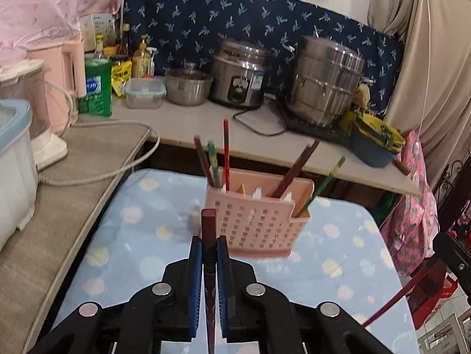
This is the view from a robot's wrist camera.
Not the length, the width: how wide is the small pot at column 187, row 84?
Approx. 17.4 cm.
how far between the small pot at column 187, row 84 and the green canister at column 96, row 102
Approx. 33.8 cm.
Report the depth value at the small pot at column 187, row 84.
Approx. 82.8 cm.
